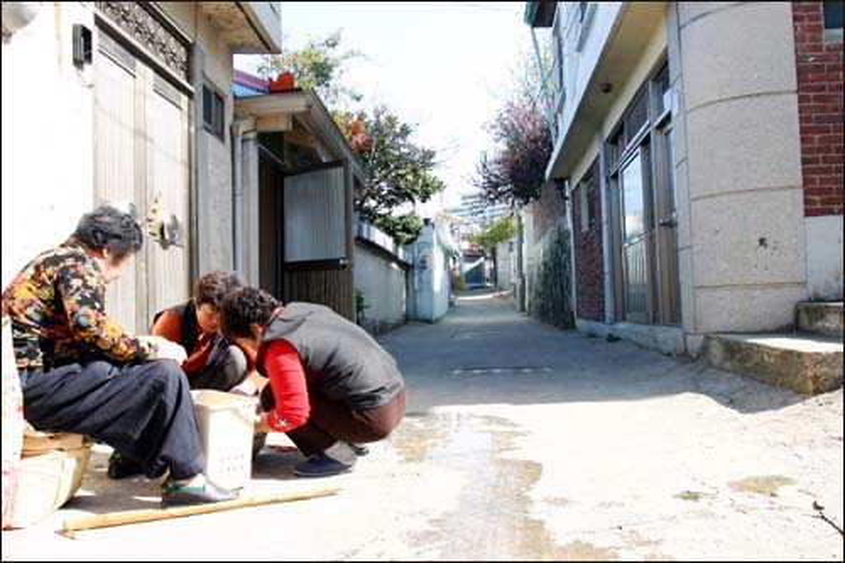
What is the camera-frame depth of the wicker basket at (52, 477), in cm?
222.1
